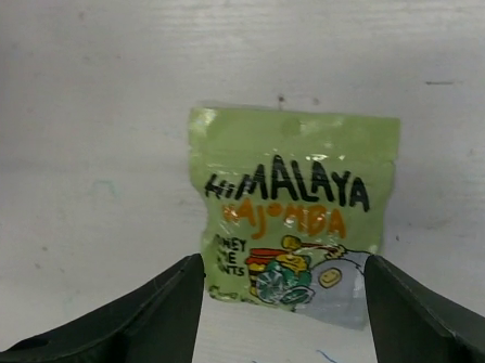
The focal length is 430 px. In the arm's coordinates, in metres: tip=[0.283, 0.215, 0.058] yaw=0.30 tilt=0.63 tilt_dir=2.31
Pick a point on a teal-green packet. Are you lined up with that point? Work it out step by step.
Teal-green packet: at (294, 185)
Where the gripper would land, going straight down: (308, 233)
Offset right in the image ≈ -0.006 m
Offset up in the image ≈ 0.020 m
Image right, in the arm's axes = (cos(yaw), sin(yaw)) = (cos(0.30), sin(0.30)) = (0.955, 0.296)
Image up, in the arm's axes = (-sin(yaw), cos(yaw)) = (-0.296, 0.955)
Move = offset right × image right + offset up × image up = -0.006 × (0.955, 0.296) + 0.020 × (-0.296, 0.955) = (-0.012, 0.017) m
Goal = tip + move = (0.283, 0.215) + (-0.012, 0.017) = (0.271, 0.232) m
Distance to move = √((-0.012)² + 0.017²) = 0.021 m
Lined up (within 0.02 m)? 0.021 ≥ 0.02, so no
